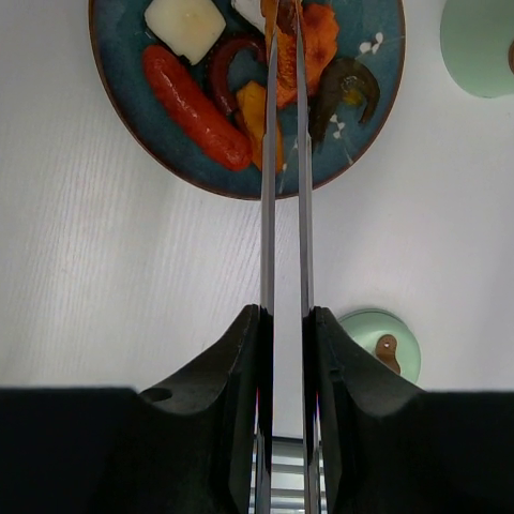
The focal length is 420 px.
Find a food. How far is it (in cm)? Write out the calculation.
Position in the image: (177, 90)
Opposite edges: (143, 53), (244, 167)
Span in the image = √((244 - 143)² + (167 - 53)²) = 152 px
Real span ≈ 9.4 cm
Depth = focal length × real span / span in the image = 420 × 9.4 / 152 = 26.0 cm
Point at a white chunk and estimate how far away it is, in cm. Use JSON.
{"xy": [189, 26], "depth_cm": 26.3}
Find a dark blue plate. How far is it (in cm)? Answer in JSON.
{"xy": [372, 24], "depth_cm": 30.4}
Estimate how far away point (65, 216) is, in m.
0.30
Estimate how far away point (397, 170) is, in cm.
36.4
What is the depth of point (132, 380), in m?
0.35
